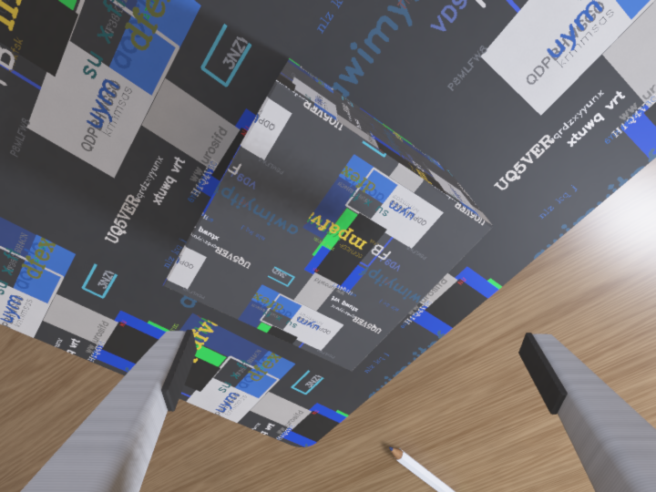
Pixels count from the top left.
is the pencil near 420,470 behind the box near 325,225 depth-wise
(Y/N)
Y.
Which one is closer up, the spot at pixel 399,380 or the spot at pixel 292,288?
The spot at pixel 292,288.
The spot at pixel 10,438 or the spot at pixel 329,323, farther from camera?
The spot at pixel 10,438.
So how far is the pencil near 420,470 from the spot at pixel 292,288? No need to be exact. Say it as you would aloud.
Twenty-five centimetres.
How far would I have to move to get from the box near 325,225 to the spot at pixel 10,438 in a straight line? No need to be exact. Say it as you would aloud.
Thirty-four centimetres.
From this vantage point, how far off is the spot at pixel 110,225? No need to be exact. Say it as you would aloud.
Twenty-two centimetres.
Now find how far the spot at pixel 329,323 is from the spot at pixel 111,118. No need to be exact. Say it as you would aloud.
Fourteen centimetres.
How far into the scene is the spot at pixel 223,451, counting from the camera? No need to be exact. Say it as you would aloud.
Thirty-two centimetres.
